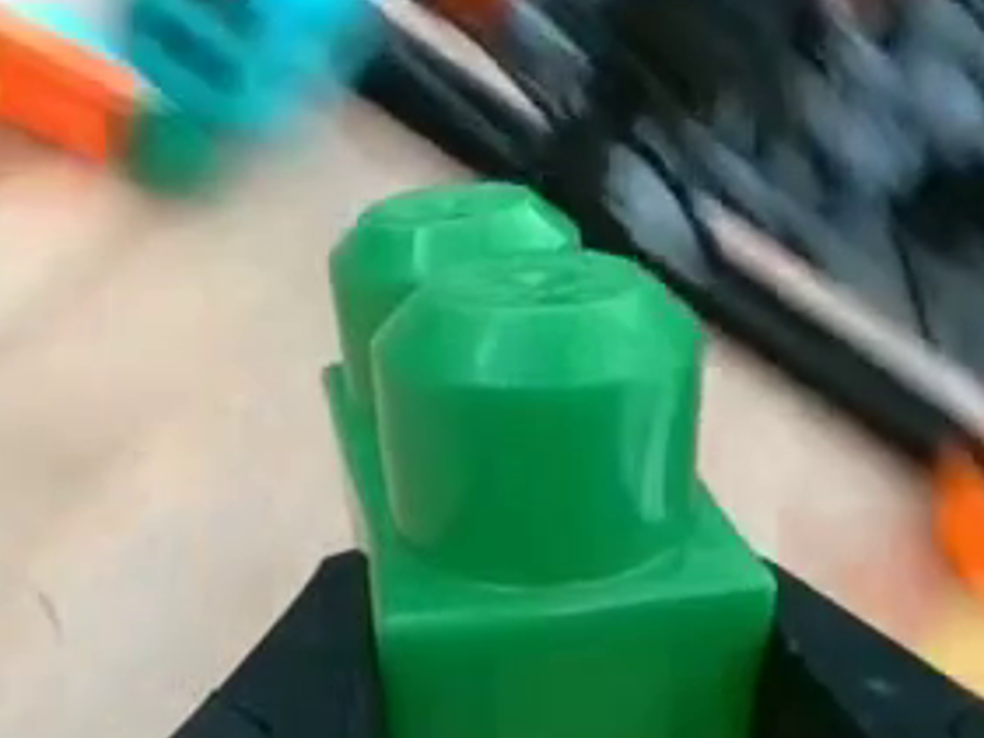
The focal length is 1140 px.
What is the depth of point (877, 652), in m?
0.083
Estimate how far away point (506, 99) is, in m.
0.601
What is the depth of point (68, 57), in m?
0.404
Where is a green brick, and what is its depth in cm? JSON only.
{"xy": [569, 582], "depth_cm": 8.7}
